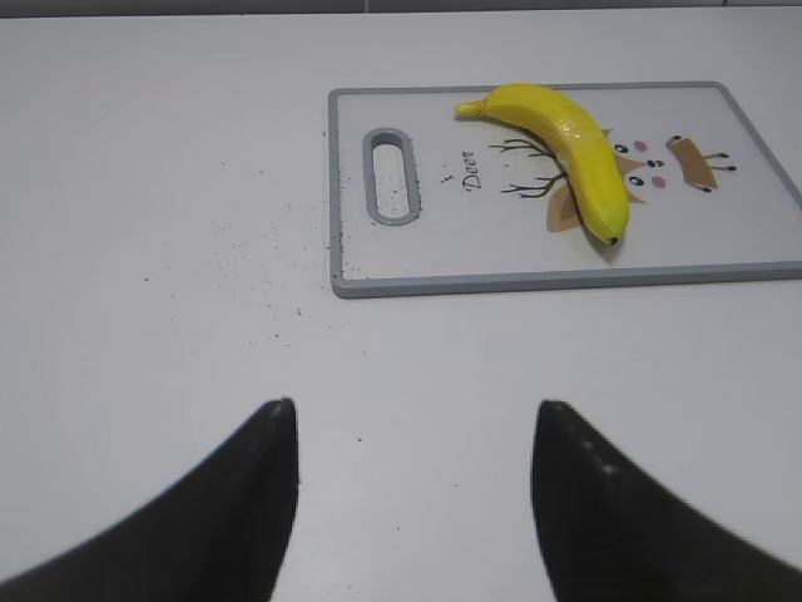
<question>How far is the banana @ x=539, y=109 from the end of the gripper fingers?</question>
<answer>0.419 metres from the fingertips.</answer>
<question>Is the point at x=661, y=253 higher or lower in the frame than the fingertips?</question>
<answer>In the frame, the point at x=661, y=253 appears higher than the fingertips.</answer>
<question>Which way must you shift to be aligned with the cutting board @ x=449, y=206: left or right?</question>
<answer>My answer: right.</answer>
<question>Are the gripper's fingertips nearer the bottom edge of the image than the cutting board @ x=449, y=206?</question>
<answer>Yes.</answer>
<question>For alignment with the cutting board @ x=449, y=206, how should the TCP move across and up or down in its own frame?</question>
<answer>You'd move 0.030 metres to the right and 0.035 metres down.</answer>
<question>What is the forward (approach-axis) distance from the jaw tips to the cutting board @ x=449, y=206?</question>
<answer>The cutting board @ x=449, y=206 is 0.352 metres ahead.</answer>
